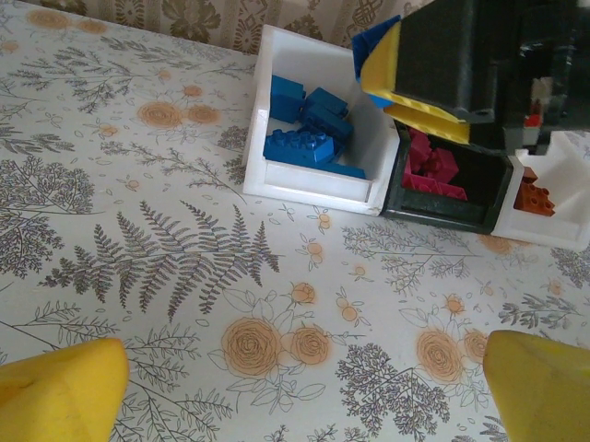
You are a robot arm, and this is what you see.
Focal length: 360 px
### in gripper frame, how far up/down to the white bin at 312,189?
1.3 inches down.

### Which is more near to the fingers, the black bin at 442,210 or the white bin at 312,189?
The white bin.

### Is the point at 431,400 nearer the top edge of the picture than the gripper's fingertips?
No.

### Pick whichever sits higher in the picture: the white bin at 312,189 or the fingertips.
The white bin at 312,189.

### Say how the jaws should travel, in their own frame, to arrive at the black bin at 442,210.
5.1 inches to the right, 2.5 inches down, 9.1 inches forward.

